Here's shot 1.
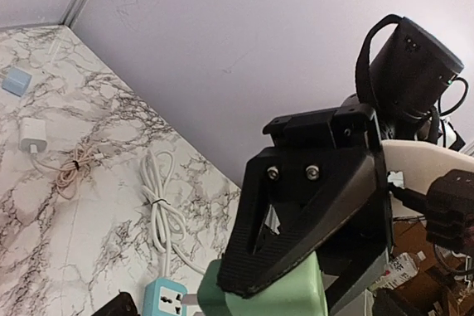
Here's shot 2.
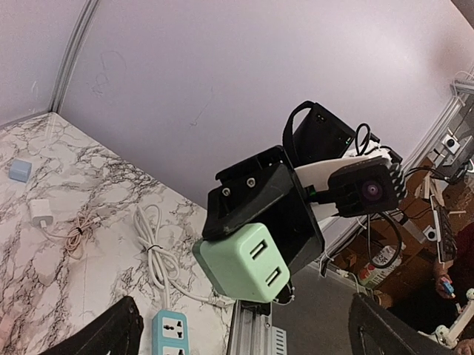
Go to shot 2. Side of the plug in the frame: left.
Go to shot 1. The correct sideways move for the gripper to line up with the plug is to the left.
